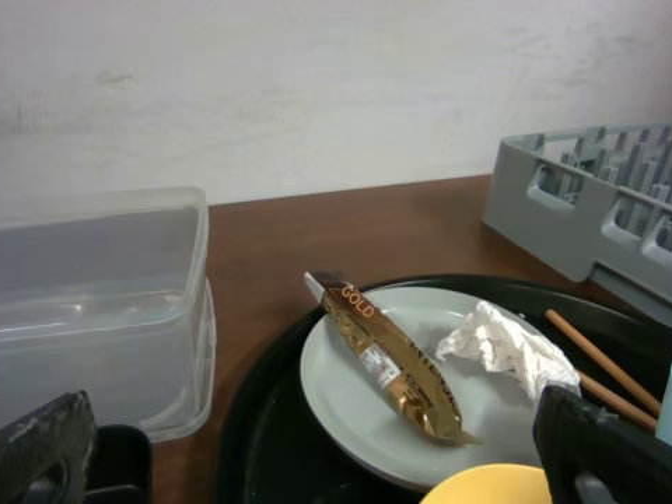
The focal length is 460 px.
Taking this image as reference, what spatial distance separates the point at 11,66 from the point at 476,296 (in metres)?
0.54

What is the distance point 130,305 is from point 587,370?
14.91 inches

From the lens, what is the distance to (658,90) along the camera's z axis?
764 millimetres

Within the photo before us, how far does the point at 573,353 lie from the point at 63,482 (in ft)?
1.21

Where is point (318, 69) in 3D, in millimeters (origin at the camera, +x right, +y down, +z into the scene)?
(-23, -232, 577)

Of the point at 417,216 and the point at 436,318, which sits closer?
the point at 436,318

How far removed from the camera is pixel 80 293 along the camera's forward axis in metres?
0.41

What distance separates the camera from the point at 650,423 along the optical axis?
29.7 cm

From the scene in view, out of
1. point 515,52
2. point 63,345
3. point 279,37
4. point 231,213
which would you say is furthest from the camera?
point 515,52

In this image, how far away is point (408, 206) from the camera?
2.018ft

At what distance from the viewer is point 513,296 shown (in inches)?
16.19

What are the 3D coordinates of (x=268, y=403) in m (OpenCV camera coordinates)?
(-0.047, 0.104, 0.309)

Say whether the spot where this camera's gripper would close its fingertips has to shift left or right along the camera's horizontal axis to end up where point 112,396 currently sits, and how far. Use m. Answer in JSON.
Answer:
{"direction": "left", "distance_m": 0.123}

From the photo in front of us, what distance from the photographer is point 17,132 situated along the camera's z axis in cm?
50.3

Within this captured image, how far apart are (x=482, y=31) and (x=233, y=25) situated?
1.100ft

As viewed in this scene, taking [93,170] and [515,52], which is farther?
[515,52]

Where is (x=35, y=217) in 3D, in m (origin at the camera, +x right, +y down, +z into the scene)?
(-0.254, -0.029, 0.372)

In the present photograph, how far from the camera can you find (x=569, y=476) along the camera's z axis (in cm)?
8.6

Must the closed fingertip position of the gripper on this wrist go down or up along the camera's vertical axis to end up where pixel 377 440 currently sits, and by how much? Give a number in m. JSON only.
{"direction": "down", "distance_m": 0.086}

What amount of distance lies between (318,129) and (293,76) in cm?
7.6

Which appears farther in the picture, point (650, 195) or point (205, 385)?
point (650, 195)

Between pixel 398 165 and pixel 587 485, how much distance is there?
0.62 m

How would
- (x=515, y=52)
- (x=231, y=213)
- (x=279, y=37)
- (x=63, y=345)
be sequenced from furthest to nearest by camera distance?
(x=515, y=52) → (x=231, y=213) → (x=279, y=37) → (x=63, y=345)

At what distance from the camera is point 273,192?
0.64 metres

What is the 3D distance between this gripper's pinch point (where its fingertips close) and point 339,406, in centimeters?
22.8

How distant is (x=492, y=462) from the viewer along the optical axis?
0.28 meters

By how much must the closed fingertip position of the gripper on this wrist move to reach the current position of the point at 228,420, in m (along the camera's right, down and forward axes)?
(-0.063, 0.072, 0.187)
